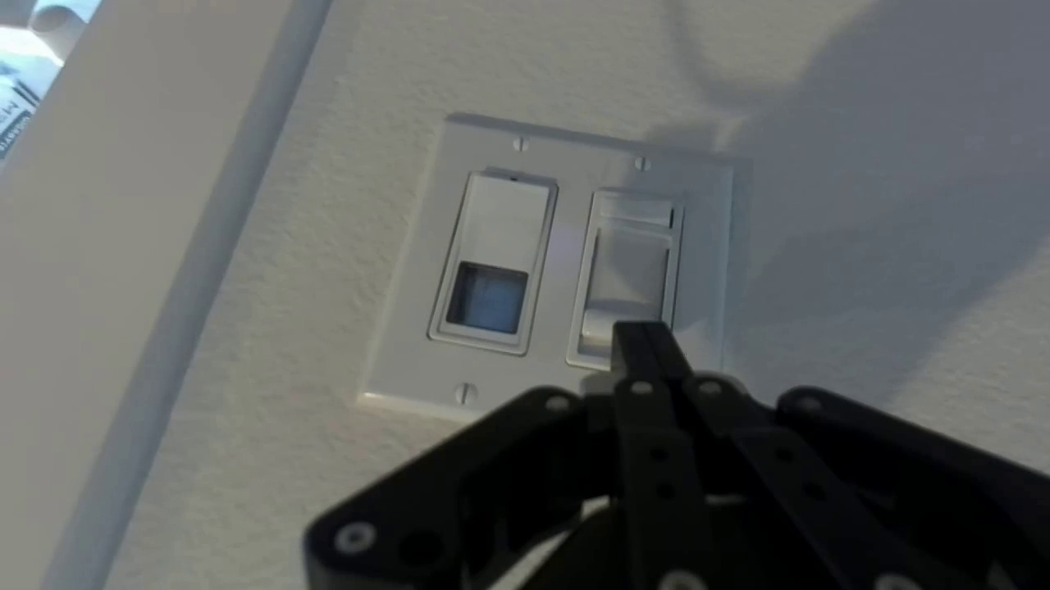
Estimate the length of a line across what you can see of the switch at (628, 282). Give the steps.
Physical span ≈ 3.2 cm
Opposite edges: (580, 276), (673, 289)
Span in the image = sqrt((673 - 580)^2 + (289 - 276)^2) = 94 px
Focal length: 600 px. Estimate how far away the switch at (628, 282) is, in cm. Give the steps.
Depth = focal length * physical span / span in the image = 600 * 3.2 / 94 = 20.4 cm
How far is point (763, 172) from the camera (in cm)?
23.1
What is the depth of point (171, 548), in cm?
17.7
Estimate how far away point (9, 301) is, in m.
0.19
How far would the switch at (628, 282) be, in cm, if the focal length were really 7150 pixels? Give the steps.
Depth = focal length * physical span / span in the image = 7150 * 3.2 / 94 = 243.4 cm
